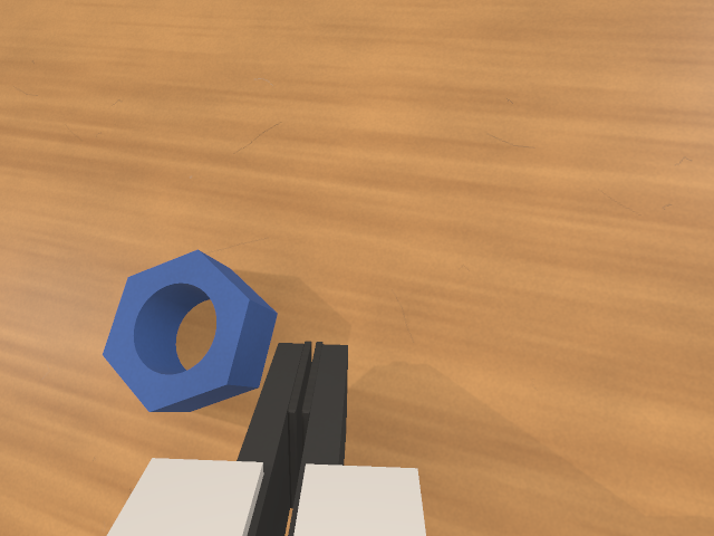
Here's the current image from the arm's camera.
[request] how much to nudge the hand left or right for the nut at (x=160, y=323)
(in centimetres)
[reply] 3.9 centimetres left.
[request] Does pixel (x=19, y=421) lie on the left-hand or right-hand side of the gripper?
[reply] Left.
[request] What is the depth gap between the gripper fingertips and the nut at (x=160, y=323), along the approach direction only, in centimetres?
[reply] Roughly 1.5 centimetres.
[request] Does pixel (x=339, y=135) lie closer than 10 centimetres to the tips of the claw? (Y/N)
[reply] Y.
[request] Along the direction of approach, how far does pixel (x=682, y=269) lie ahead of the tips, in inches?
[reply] Roughly 0.3 inches.
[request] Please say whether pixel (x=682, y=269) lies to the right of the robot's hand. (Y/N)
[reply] Y.
